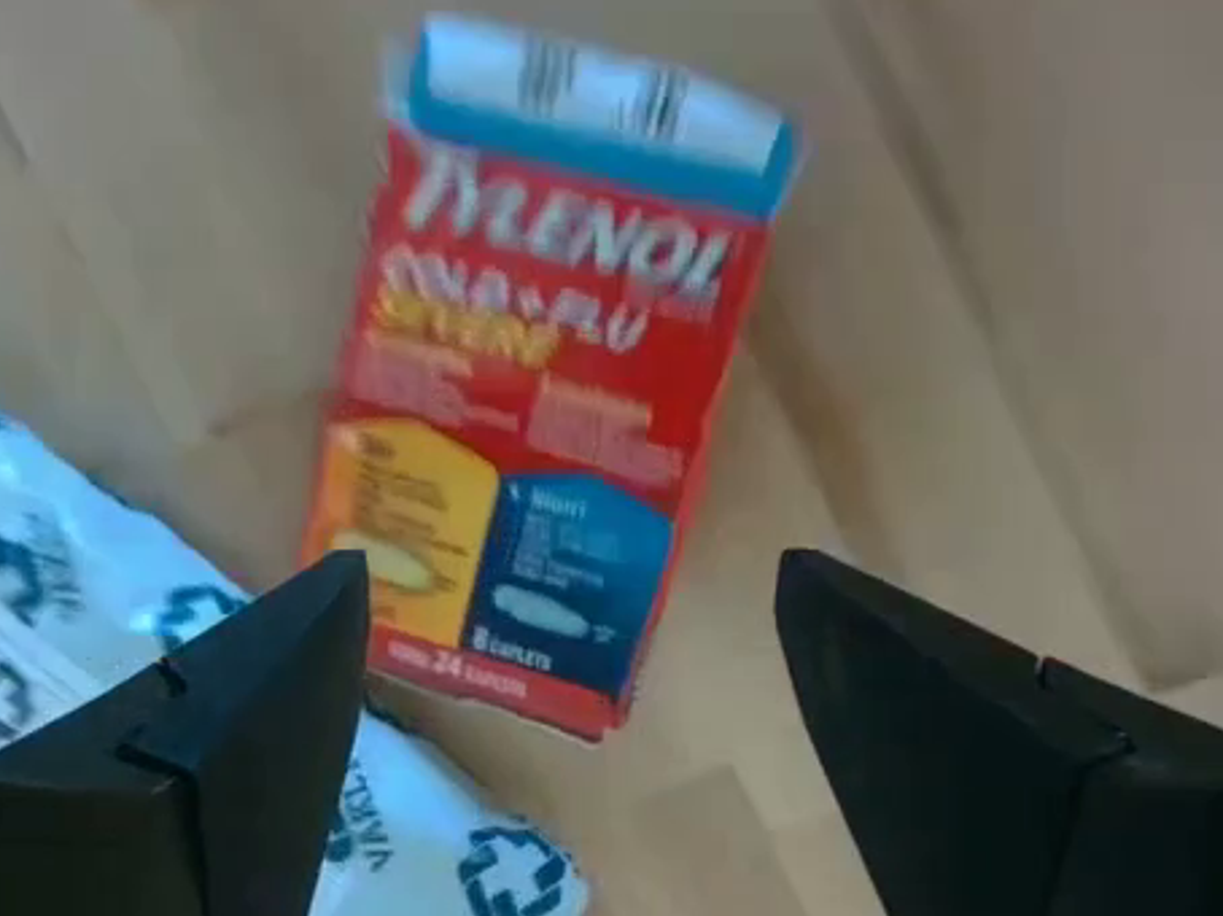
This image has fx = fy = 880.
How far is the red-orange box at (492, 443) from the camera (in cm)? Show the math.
True span ≈ 13.7 cm
Edge pixels: (419, 684), (611, 52)
Span in pixels = √((611 − 419)² + (684 − 52)²) = 661 px
Distance = focal length × true span / span in pixels = 880 × 13.7 / 661 = 18.2 cm
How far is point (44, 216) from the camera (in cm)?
21.3
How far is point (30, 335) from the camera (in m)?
0.218
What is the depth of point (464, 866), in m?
0.176
